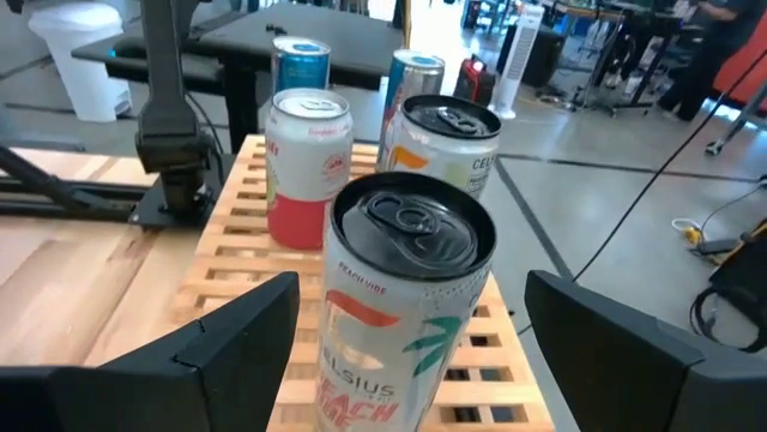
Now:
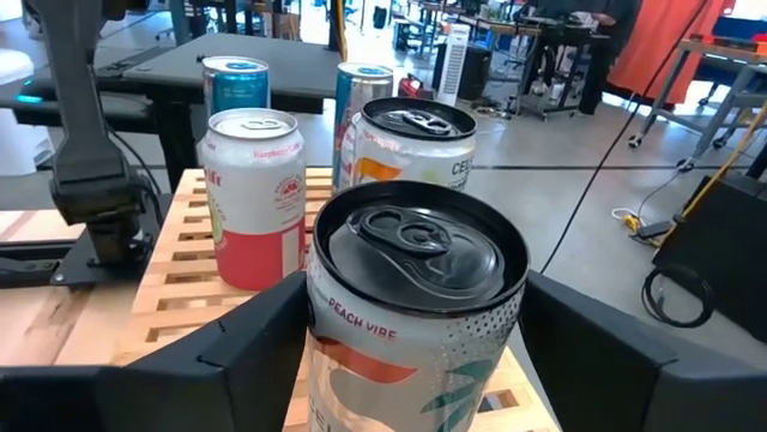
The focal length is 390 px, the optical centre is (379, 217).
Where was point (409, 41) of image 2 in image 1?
[478, 19]
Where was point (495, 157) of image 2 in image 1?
[552, 150]
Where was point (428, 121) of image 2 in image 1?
[459, 120]
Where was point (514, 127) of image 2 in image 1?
[578, 120]
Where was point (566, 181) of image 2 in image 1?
[626, 183]
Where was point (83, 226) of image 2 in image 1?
[157, 175]
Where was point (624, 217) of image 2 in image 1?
[686, 229]
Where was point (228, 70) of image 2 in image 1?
[293, 51]
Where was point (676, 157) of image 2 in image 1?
[760, 171]
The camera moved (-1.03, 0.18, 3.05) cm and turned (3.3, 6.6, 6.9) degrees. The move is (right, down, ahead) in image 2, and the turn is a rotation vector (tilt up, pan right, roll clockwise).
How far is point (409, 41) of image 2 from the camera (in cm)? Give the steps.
In image 1: (478, 19)
Lens distortion: small
Corrected for the turn = (478, 19) rotated by (-3.3, -6.6, -6.9) degrees = (408, 43)
Disparity in y = 43 - 41 = 2 px, too small to triangulate
Depth by eye ≈ 525.6 cm
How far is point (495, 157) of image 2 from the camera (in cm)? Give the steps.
In image 1: (552, 150)
Lens distortion: small
Corrected for the turn = (552, 150) rotated by (-3.3, -6.6, -6.9) degrees = (492, 159)
Disparity in x = 492 - 495 = -3 px, too small to triangulate
Depth by eye ≈ 322.7 cm
